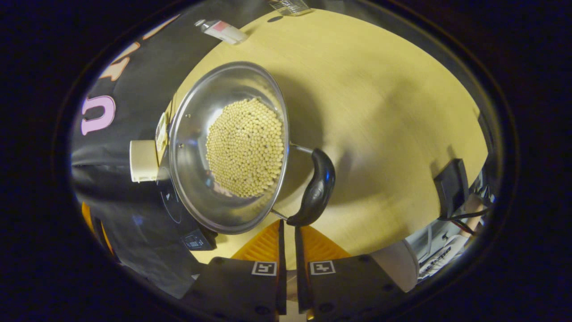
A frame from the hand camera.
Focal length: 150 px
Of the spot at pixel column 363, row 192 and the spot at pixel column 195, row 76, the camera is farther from the spot at pixel column 195, row 76.
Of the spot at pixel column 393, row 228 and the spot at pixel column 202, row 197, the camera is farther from the spot at pixel column 202, row 197.
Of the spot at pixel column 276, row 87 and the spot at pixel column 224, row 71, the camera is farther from the spot at pixel column 224, row 71.
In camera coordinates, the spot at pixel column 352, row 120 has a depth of 158 millimetres.
